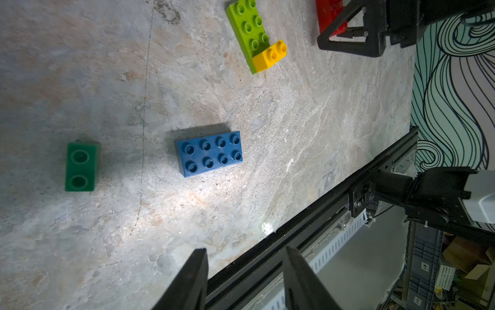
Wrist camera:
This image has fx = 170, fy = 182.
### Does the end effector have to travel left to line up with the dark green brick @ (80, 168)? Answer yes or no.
yes

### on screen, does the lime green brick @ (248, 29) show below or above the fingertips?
above

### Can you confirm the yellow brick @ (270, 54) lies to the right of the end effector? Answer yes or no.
yes

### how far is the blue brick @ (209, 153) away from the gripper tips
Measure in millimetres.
approx. 96 mm

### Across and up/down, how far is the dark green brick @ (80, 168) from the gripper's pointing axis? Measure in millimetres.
112 mm to the left / 29 mm up

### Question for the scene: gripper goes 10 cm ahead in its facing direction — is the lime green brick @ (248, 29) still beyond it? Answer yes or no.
yes

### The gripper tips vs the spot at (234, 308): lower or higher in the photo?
higher

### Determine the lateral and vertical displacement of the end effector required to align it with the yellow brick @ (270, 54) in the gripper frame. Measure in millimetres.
26 mm to the right / 96 mm up

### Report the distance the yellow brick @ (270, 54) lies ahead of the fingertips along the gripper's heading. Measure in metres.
approx. 0.139 m

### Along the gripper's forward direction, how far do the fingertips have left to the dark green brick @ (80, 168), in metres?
approx. 0.040 m

